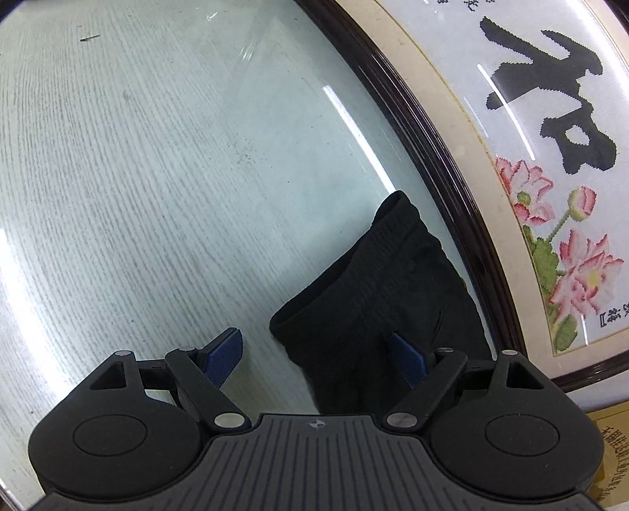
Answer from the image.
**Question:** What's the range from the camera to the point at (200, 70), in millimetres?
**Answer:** about 212 mm

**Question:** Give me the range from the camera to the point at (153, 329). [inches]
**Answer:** about 6.0 in

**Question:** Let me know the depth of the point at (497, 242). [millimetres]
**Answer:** about 356 mm

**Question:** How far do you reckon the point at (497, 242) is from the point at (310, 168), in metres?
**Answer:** about 0.283 m

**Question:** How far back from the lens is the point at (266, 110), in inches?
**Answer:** about 9.7 in

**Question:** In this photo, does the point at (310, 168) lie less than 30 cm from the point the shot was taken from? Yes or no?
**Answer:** yes

